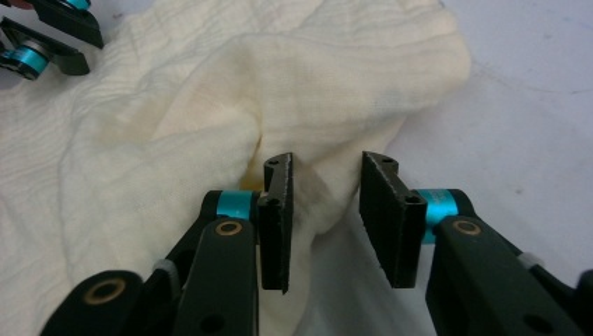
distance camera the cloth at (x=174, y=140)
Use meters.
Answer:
The camera sees the cloth at (x=174, y=140) at a depth of 0.125 meters.
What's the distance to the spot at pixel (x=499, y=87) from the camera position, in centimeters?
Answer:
The depth of the spot at pixel (x=499, y=87) is 11.2 centimeters.
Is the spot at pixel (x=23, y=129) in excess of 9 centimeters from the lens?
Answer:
Yes
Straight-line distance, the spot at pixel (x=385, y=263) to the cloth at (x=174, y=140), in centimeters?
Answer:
The Euclidean distance from the spot at pixel (x=385, y=263) to the cloth at (x=174, y=140) measures 9.4 centimeters.
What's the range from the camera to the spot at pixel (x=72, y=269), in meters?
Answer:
Along the camera's viewing axis, the spot at pixel (x=72, y=269) is 0.114 meters out.
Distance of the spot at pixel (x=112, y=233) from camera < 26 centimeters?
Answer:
Yes
